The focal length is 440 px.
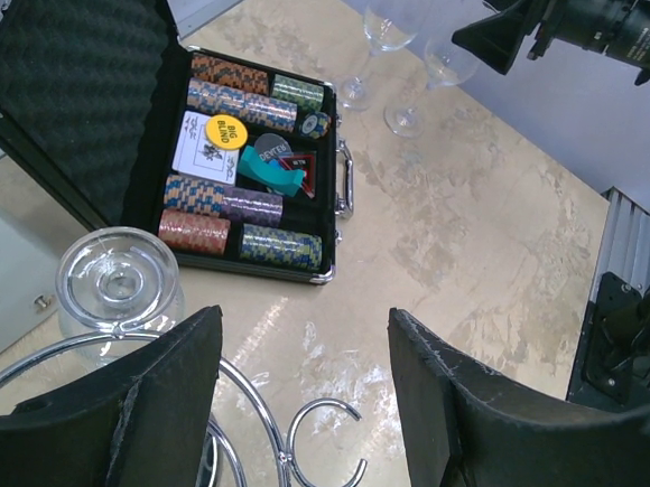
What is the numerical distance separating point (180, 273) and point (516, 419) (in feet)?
1.46

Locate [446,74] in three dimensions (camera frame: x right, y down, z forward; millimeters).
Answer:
(164, -229, 588)

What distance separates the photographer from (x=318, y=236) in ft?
1.68

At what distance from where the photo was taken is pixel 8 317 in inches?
13.97

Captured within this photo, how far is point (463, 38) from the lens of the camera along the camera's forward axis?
0.50 metres

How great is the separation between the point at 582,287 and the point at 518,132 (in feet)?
0.96

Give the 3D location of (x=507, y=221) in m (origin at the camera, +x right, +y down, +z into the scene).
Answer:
(0.280, -0.035, 0.669)

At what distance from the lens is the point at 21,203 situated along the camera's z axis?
17.38 inches

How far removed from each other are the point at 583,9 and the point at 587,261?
40.9 centimetres

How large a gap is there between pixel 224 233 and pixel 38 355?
0.865 feet

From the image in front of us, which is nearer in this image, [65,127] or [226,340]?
[65,127]

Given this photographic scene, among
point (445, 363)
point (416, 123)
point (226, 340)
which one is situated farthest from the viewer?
point (416, 123)

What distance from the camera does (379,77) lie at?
0.71 m

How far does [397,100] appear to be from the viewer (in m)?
0.70

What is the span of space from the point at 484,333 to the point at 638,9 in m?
0.38

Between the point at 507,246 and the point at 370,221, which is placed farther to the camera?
the point at 507,246

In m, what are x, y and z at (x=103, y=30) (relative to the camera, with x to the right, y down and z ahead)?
(-0.202, -0.194, 0.395)

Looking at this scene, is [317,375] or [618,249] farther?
[618,249]

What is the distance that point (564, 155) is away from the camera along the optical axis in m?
0.78

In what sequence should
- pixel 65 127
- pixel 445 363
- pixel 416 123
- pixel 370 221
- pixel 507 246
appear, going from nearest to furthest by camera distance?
pixel 445 363 < pixel 65 127 < pixel 370 221 < pixel 507 246 < pixel 416 123

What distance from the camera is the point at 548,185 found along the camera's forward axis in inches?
29.18

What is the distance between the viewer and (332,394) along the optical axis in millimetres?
465

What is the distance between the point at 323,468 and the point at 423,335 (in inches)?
14.75
